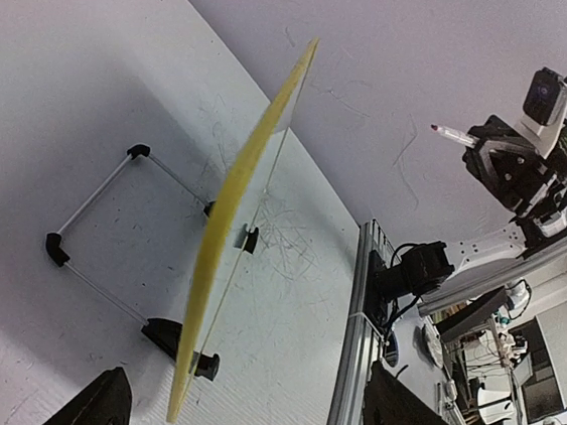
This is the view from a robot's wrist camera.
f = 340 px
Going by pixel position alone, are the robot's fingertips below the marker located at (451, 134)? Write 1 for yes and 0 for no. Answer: 1.
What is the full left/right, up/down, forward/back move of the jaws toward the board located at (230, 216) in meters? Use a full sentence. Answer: To bring the fingertips to the board located at (230, 216), the gripper must move 0.005 m to the left, 0.050 m up and 0.014 m forward.
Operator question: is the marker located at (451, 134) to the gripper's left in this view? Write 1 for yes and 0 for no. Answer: 0
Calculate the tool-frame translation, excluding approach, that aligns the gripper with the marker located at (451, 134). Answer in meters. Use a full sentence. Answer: To center the marker located at (451, 134) on the tool axis, the gripper moves 0.156 m to the right and 0.044 m up.
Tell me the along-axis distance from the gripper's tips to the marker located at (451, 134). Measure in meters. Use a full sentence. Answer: The approach-axis offset between the TCP and the marker located at (451, 134) is 0.172 m.
